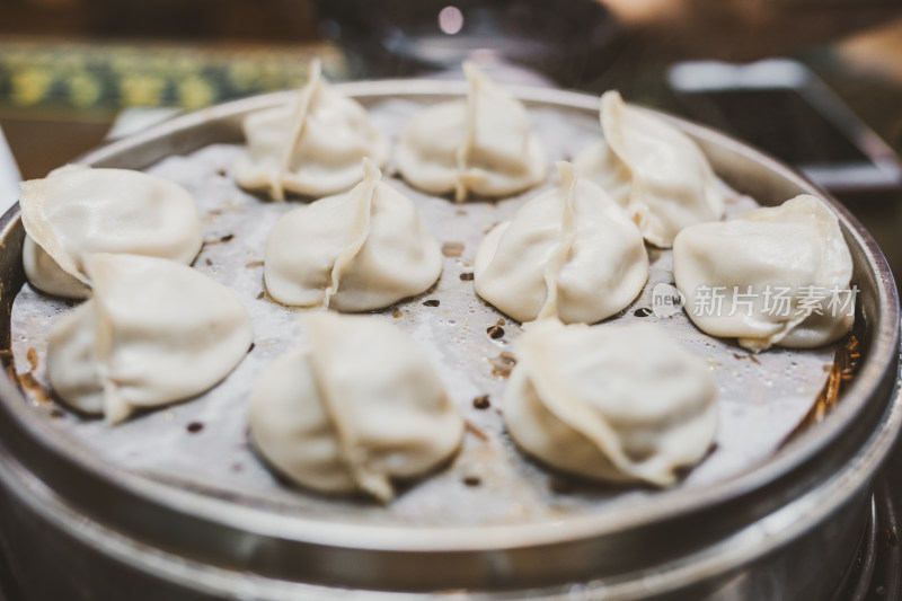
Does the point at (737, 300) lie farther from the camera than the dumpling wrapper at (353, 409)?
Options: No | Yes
Yes
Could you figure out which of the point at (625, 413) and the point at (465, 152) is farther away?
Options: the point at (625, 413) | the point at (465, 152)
the point at (465, 152)
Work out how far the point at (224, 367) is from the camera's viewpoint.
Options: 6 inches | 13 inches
13 inches
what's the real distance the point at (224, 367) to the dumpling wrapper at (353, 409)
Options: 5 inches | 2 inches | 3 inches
2 inches
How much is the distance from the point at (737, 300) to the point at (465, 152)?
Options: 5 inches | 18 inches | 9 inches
5 inches
